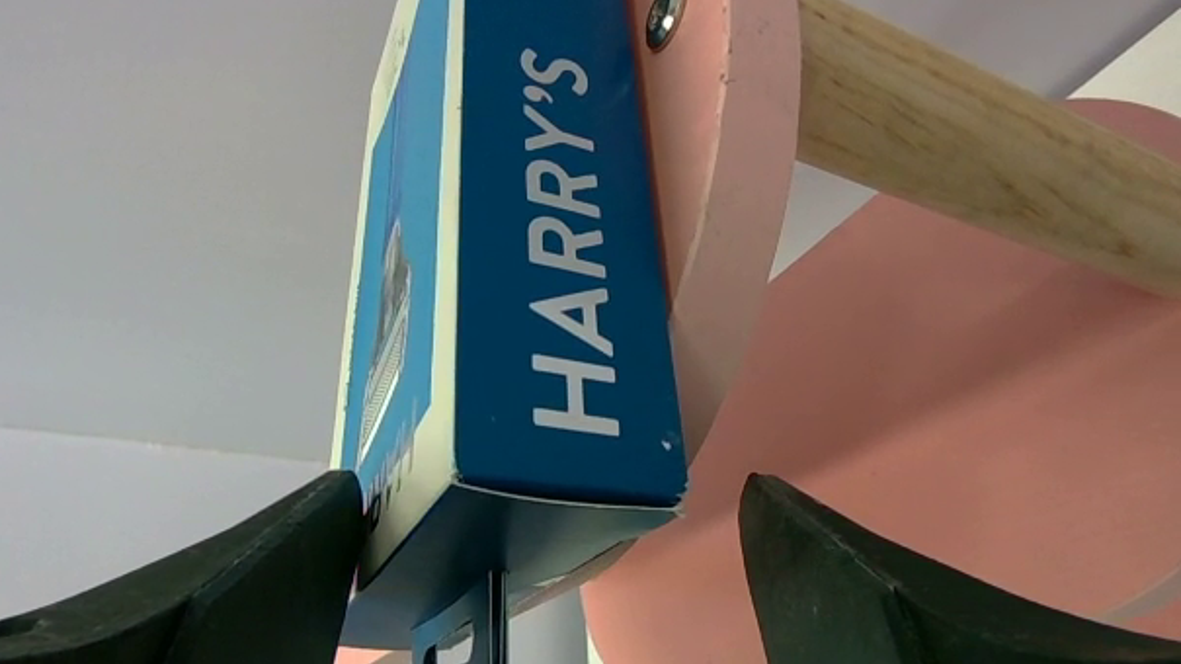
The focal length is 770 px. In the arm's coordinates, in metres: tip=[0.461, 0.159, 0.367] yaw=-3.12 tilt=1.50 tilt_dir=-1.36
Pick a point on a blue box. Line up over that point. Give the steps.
Blue box: pixel (510, 426)
Where the gripper would land: (1120, 567)
Offset right in the image ≈ 0.045 m, after correcting for the viewing angle (in raw pixels, the point is left of the landing spot)
Offset up in the image ≈ -0.012 m, after correcting for the viewing angle (in raw pixels, the point is above the landing spot)
Image right, in the arm's axes = (cos(yaw), sin(yaw)) = (cos(-3.12), sin(-3.12)) = (-1.000, -0.022)
Image up, in the arm's axes = (-sin(yaw), cos(yaw)) = (0.022, -1.000)
Move = offset right × image right + offset up × image up = 0.045 × (-1.000, -0.022) + (-0.012) × (0.022, -1.000) = (-0.045, 0.011) m
Goal = tip + move = (0.461, 0.159) + (-0.045, 0.011) = (0.416, 0.170) m
Distance to move = √((-0.045)² + 0.011²) = 0.046 m
Lined up before the move (within 0.02 m)? 0.046 ≥ 0.02, so no
